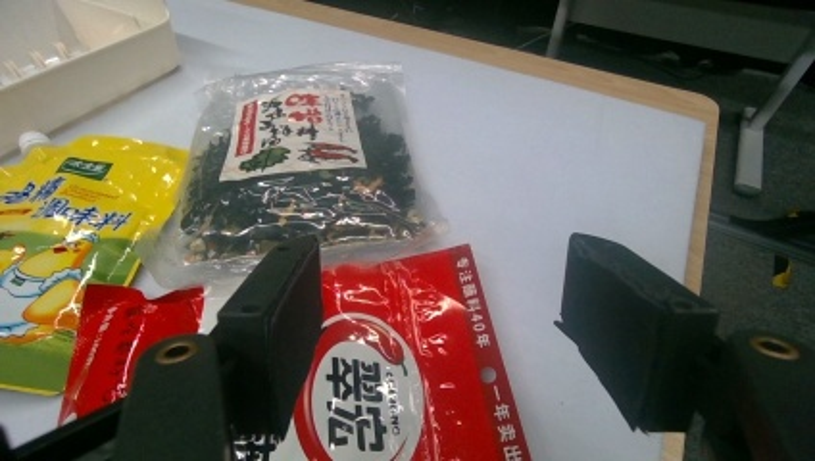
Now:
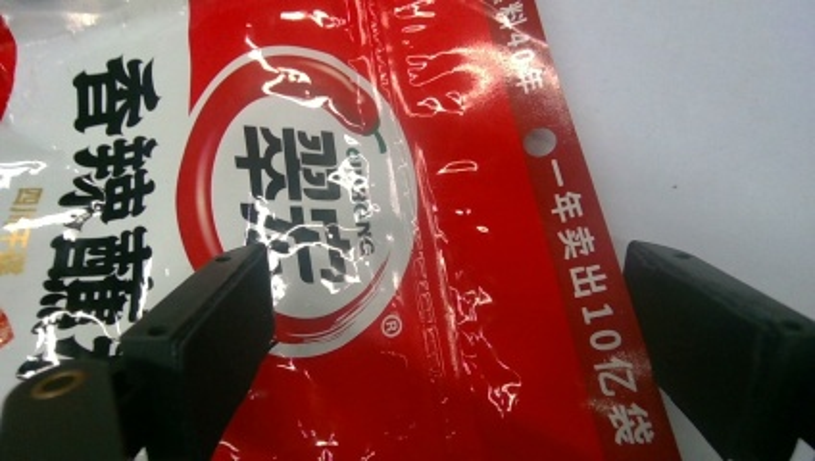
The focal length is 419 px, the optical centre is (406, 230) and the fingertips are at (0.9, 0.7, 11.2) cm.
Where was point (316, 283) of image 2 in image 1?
[366, 451]
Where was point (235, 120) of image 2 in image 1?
[328, 352]
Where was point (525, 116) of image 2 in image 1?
[480, 359]
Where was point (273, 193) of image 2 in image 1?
[346, 396]
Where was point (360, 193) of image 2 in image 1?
[393, 398]
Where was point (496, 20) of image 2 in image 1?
[465, 306]
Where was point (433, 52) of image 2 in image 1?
[429, 324]
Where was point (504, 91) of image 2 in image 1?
[469, 345]
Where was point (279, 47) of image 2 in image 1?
[354, 313]
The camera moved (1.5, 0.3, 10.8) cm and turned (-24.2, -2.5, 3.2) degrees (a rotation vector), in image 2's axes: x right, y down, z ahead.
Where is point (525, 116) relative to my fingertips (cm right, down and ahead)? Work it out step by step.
In image 1: (480, 359)
Lens distortion: small
Without the rotation = (480, 359) rotated by (24.2, 2.5, -3.2) degrees = (498, 174)
Parallax in y = 174 - 116 = 58 px
Pixels from centre = 174 - 230 = -56 px
Depth = (focal length * move down - pixels from centre * move ahead) / parallax = (419 * 0.3 - (-56) * 10.8) / 58 = (125.7 - (-604.8)) / 58 = 730.5 / 58 = 12.6 cm
Right of the camera = (x - centre x) * depth / focal length = (525 - 406) * 12.6 / 419 = 3.6 cm
Down from the camera = (y - centre y) * depth / focal length = (116 - 230) * 12.6 / 419 = -3.4 cm
Offset = (right, down, depth) - fingertips = (3.6, -3.4, 12.6) - (0.9, 0.7, 11.2) = (2.7, -4.1, 1.4) cm
Between the fingers? no
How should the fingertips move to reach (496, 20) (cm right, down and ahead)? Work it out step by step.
In image 1: (465, 306)
Lens distortion: small
Without the rotation = (465, 306) rotated by (24.2, 2.5, -3.2) degrees = (484, 122)
Parallax in y = 122 - 20 = 102 px
Pixels from centre = 122 - 230 = -108 px
Depth = (focal length * move down - pixels from centre * move ahead) / parallax = (419 * 0.3 - (-108) * 10.8) / 102 = (125.7 - (-1166.4)) / 102 = 1292.1 / 102 = 12.7 cm
Right of the camera = (x - centre x) * depth / focal length = (496 - 406) * 12.7 / 419 = 2.7 cm
Down from the camera = (y - centre y) * depth / focal length = (20 - 230) * 12.7 / 419 = -6.4 cm
Offset = (right, down, depth) - fingertips = (2.7, -6.4, 12.7) - (0.9, 0.7, 11.2) = (1.8, -7.1, 1.5) cm
Between the fingers? no
